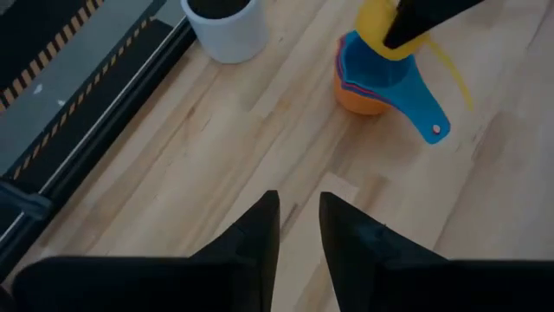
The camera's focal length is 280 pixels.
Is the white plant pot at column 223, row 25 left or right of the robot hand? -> Pretty sure it's left.
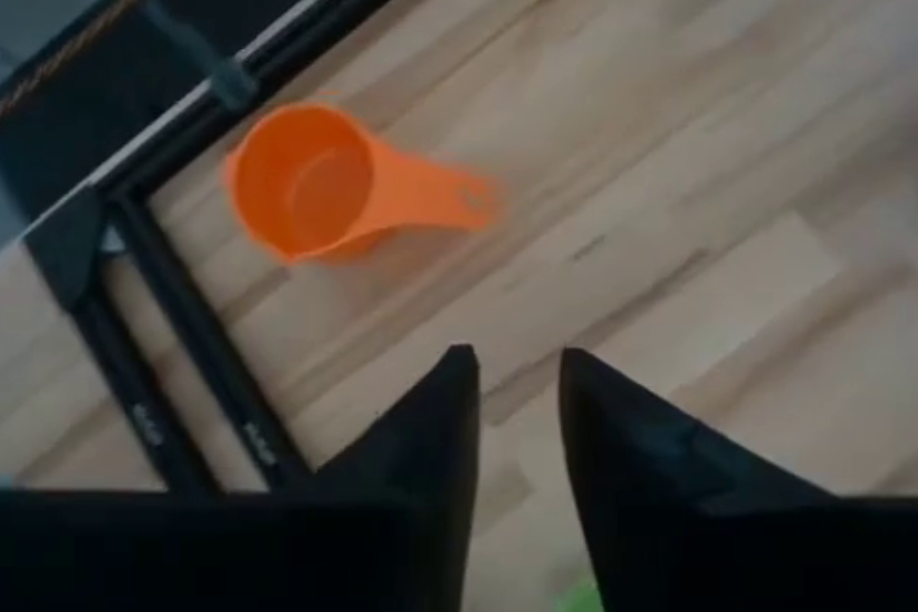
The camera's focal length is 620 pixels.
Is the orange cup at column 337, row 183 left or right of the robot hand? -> Pretty sure it's left.
